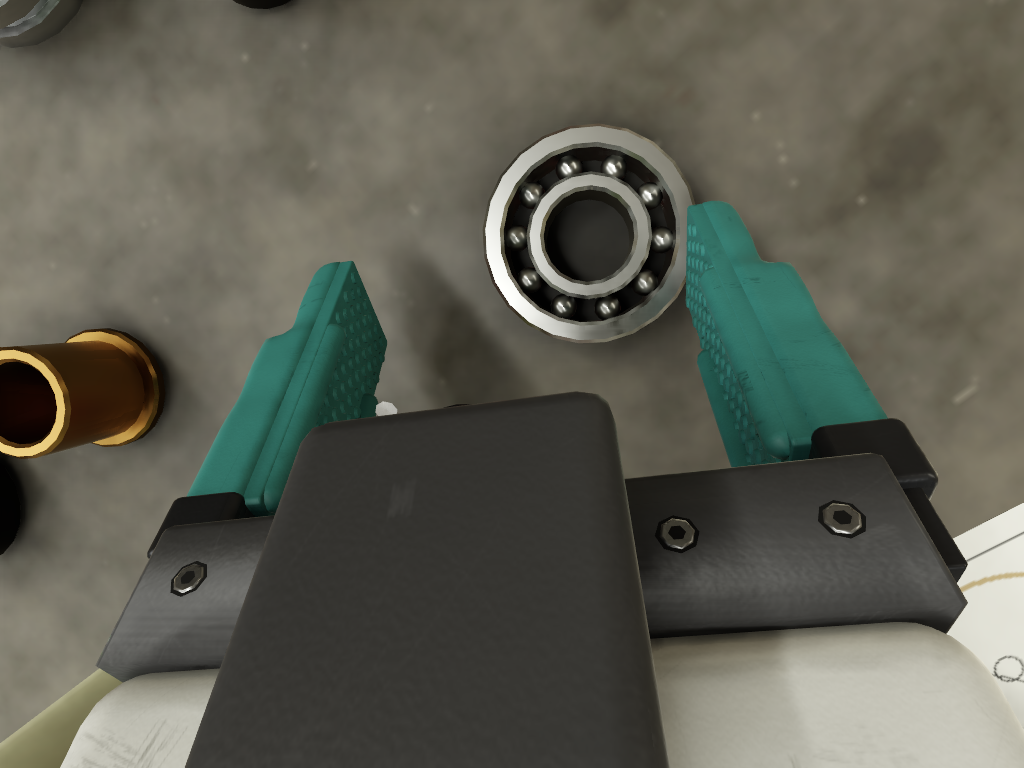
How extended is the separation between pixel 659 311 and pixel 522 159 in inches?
2.30

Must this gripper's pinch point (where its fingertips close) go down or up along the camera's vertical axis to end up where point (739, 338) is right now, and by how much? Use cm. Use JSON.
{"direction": "down", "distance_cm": 1.9}

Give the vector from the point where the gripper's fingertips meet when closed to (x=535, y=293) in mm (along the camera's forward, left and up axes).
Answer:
(35, -5, 2)

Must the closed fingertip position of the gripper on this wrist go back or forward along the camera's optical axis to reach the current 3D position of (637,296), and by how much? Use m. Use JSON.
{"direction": "forward", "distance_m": 0.032}

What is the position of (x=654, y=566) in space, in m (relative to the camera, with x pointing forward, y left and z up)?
(0.065, -0.016, -0.020)

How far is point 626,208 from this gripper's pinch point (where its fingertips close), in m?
0.04

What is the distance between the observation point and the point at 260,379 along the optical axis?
0.396 ft

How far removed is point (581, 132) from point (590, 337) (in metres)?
0.06

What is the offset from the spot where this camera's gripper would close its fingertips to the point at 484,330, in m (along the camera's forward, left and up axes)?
(0.039, 0.012, -0.010)

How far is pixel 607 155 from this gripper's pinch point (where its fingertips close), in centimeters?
5.1

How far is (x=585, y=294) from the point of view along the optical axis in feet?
0.57

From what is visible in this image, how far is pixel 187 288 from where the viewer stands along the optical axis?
0.670 ft

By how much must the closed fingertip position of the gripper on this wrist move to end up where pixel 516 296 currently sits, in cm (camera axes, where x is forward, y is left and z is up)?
(1.9, 0.2, -0.2)

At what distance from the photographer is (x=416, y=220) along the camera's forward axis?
0.19m

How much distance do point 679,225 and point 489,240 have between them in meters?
0.05

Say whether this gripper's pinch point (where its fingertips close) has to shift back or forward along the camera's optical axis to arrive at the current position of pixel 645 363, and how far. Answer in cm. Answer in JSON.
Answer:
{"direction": "forward", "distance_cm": 3.4}

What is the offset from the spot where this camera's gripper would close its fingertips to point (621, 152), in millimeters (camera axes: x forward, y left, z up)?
(12, -28, 38)

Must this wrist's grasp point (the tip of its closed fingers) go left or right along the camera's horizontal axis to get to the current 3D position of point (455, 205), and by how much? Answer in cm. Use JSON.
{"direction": "left", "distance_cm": 2.1}

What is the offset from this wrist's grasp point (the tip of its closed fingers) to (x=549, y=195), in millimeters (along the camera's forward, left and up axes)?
(15, -8, 27)

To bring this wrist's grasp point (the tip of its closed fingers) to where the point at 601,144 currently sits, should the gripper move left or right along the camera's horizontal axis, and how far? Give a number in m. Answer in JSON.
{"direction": "right", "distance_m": 0.022}
